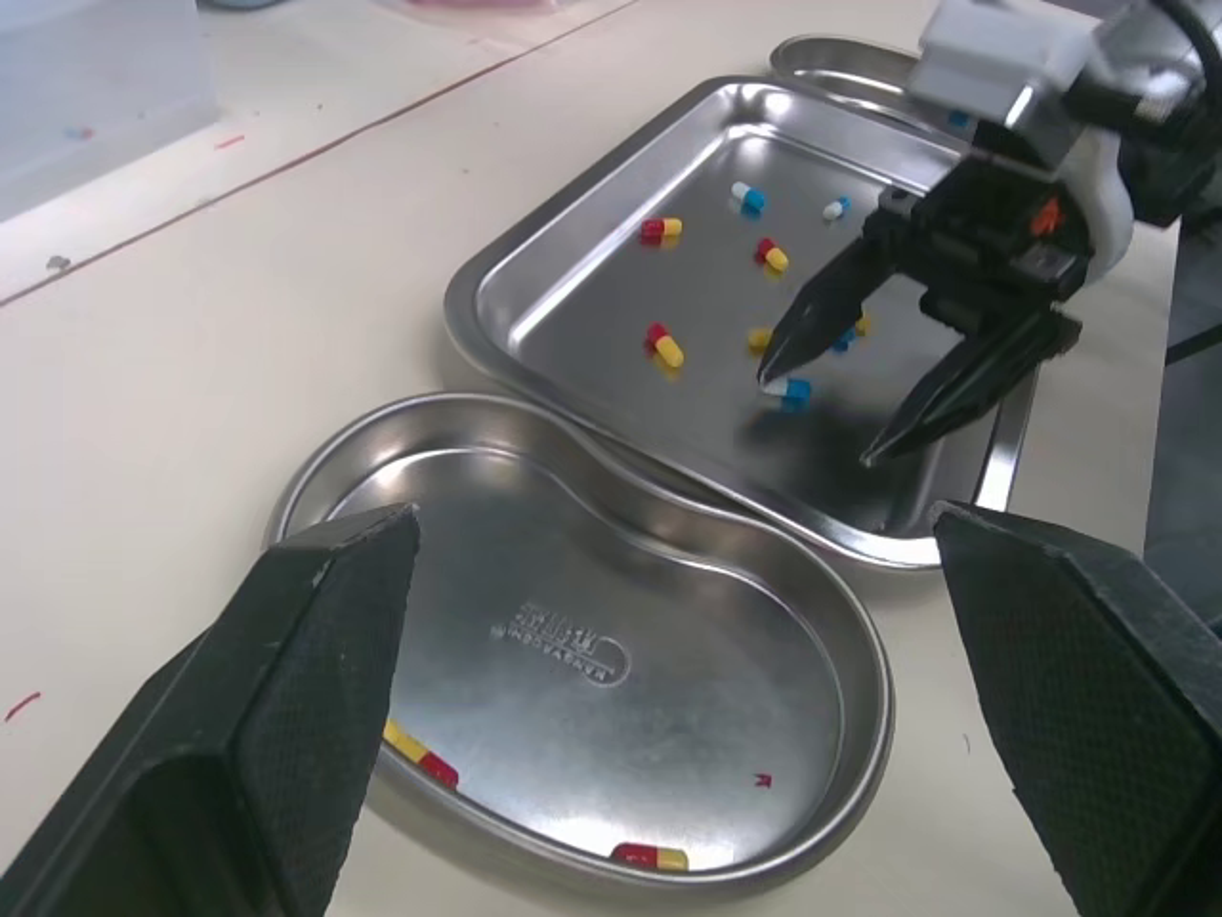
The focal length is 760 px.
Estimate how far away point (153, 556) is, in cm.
21.1
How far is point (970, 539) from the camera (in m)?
0.09
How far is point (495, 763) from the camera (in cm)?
19.0
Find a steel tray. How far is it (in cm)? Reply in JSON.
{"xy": [625, 650], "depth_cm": 21.6}
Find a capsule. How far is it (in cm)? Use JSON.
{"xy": [638, 854], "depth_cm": 17.8}
